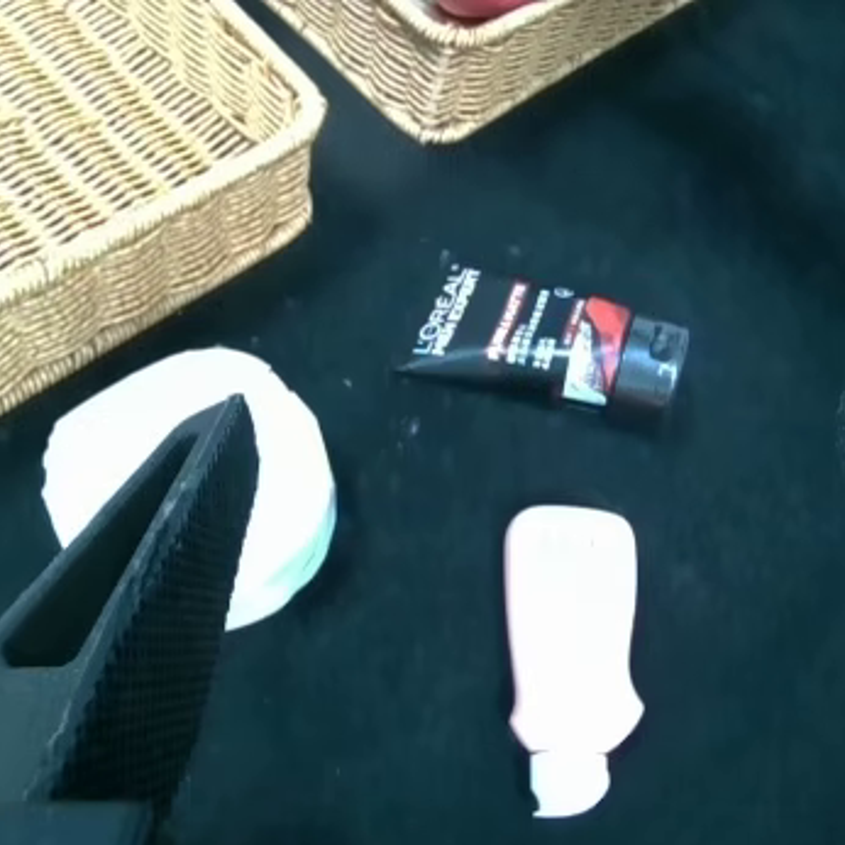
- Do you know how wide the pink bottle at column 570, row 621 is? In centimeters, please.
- Close to 4.7cm.
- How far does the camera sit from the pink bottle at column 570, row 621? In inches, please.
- I'd estimate 11.9in.
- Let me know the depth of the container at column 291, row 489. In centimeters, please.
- I'd estimate 29.1cm.
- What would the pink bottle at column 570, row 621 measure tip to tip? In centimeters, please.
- 11.4cm, roughly.
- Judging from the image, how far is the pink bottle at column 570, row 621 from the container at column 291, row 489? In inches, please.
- Looks like 4.6in.
